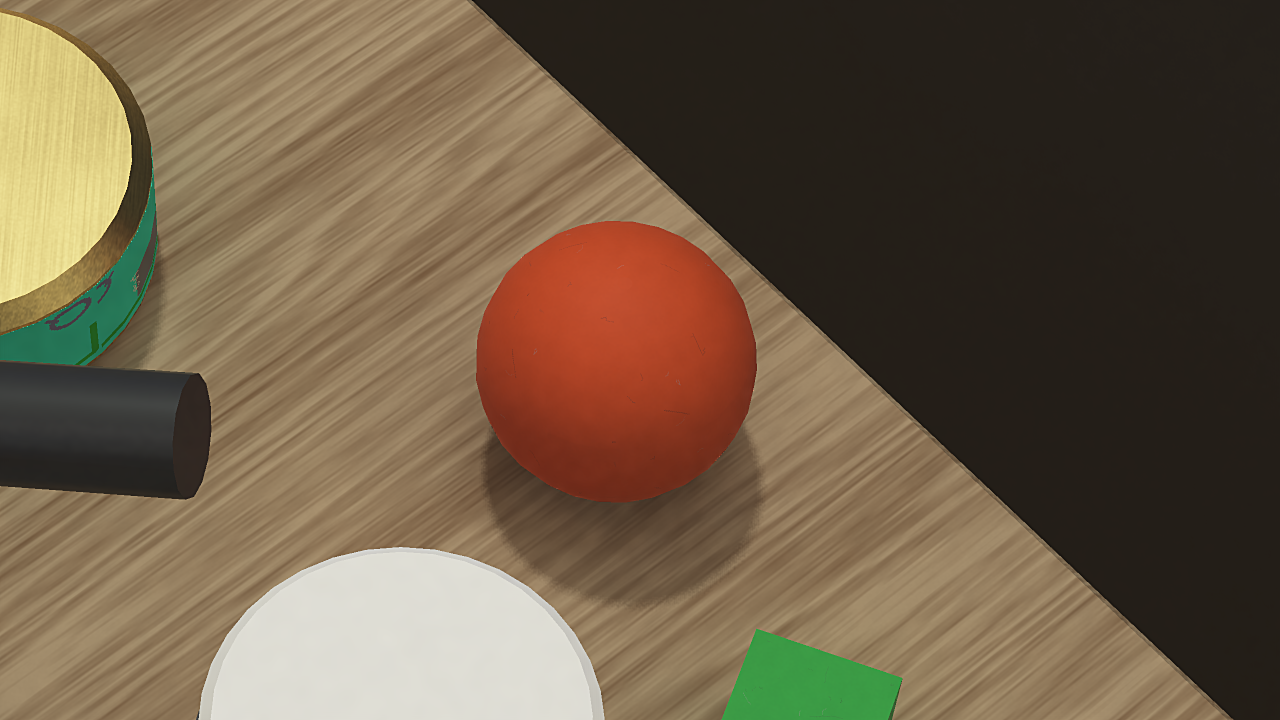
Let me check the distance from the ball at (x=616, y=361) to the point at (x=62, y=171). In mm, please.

125

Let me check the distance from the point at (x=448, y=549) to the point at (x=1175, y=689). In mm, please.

150

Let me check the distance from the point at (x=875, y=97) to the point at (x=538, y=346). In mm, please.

274

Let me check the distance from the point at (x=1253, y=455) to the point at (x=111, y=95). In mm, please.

319

